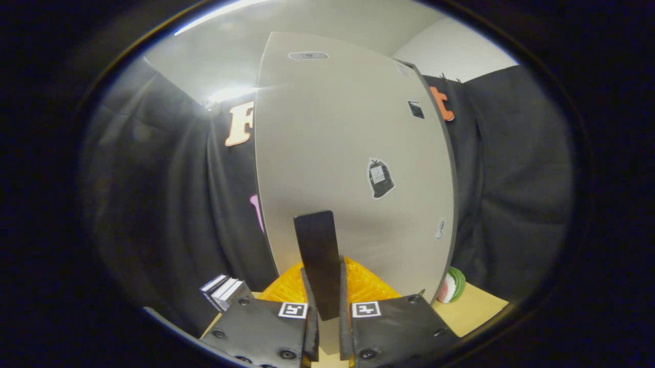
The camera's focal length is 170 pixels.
**Question:** Locate a watermelon-slice toy with one point. Answer can't see it if you can't see it.
**Answer:** (451, 285)

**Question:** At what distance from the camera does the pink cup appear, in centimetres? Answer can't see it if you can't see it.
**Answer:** can't see it

**Question:** Tell me the distance between the spot at (230, 90) and the spot at (227, 284). Measure in centimetres.
**Answer:** 126.2

**Question:** Estimate how far the spot at (458, 240) lies from the spot at (454, 156) in the physical scene. Measure in centimetres.
**Answer:** 57.6

